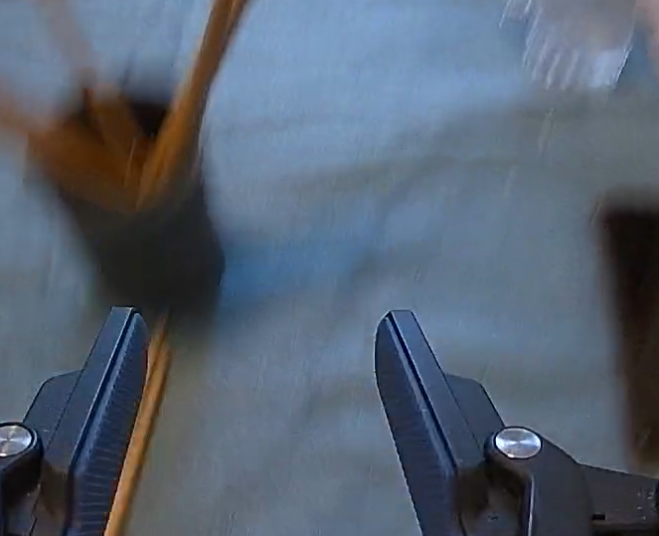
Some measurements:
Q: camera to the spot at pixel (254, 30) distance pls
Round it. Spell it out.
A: Forty-seven centimetres.
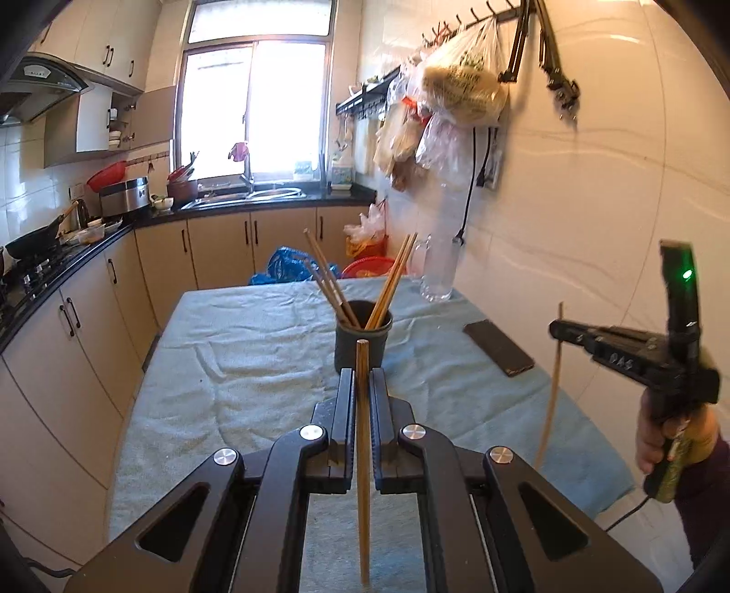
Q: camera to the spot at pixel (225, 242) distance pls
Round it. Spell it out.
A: One hundred forty-two centimetres.
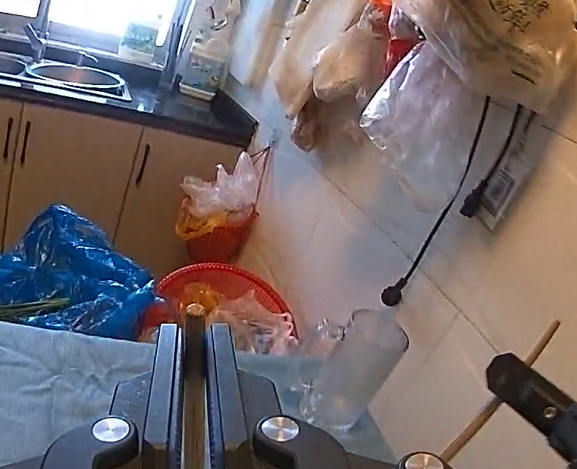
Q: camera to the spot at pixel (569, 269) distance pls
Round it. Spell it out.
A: Fifty-three centimetres.
